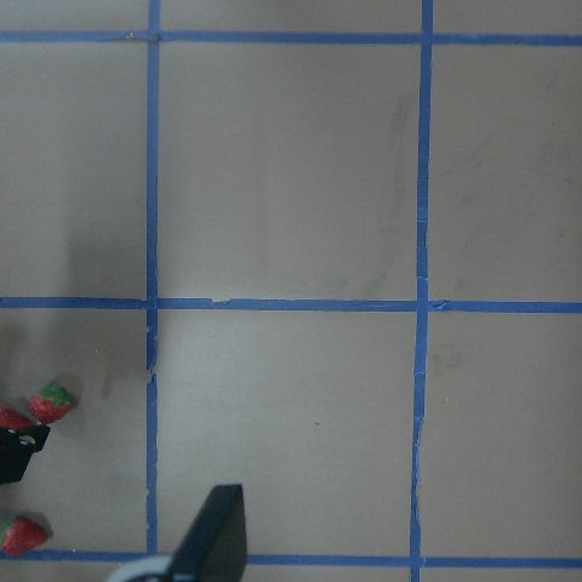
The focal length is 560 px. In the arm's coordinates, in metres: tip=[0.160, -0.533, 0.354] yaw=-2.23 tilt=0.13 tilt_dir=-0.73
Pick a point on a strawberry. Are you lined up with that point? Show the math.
Strawberry: pixel (50, 405)
Where the gripper would land: (384, 364)
Error right in the picture ≈ -0.288 m
Error up in the picture ≈ -0.026 m
Picture right, in the arm's axes = (cos(yaw), sin(yaw)) = (cos(-2.23), sin(-2.23)) = (-0.612, -0.790)
Picture up, in the arm's axes = (-sin(yaw), cos(yaw)) = (0.790, -0.612)
Move = error right × picture right + error up × picture up = -0.288 × (-0.612, -0.790) + (-0.026) × (0.790, -0.612) = (0.156, 0.243) m
Goal = tip + move = (0.160, -0.533) + (0.156, 0.243) = (0.316, -0.290) m
Length of the move = √(0.156² + 0.243²) = 0.289 m
Lined up (within 0.02 m)? 0.289 ≥ 0.02, so no
